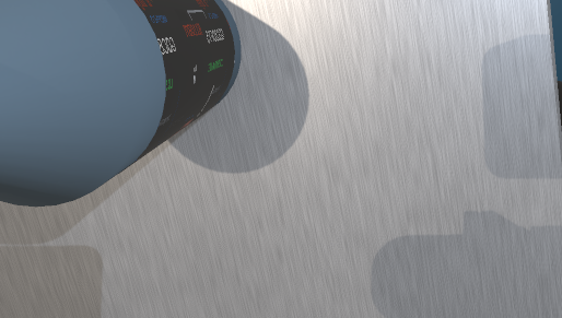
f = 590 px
<question>What is the Euclidean distance between the surface at x=524, y=154 and the bottle at x=26, y=79? Answer in centimetres.</question>
<answer>about 21.6 centimeters</answer>
<question>What distance is the surface at x=524, y=154 from the camera at? Answer in centimetres.</question>
<answer>about 26.4 centimeters</answer>
<question>how far away is the surface at x=334, y=302 from the surface at x=306, y=178
Answer in centimetres.</question>
<answer>about 6.6 centimeters</answer>
<question>Between the bottle at x=26, y=79 and the surface at x=167, y=308, which is nearer the lens?</question>
<answer>the bottle at x=26, y=79</answer>
<question>checking depth order, the surface at x=483, y=18 or the surface at x=334, y=302 nearer the camera?</question>
<answer>the surface at x=483, y=18</answer>
